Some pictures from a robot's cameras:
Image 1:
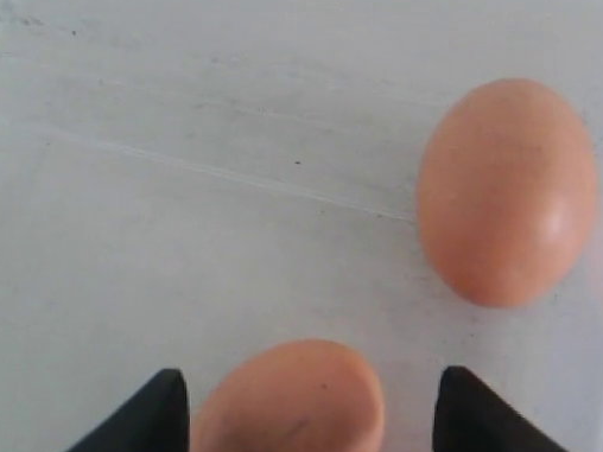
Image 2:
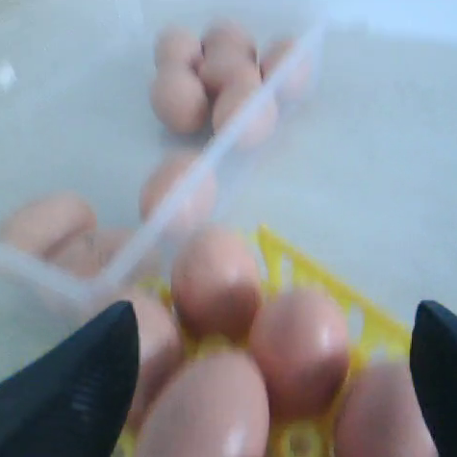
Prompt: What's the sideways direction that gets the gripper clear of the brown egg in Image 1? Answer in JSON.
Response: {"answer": "left"}

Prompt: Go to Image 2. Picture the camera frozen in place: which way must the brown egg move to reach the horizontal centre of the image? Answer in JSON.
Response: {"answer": "left"}

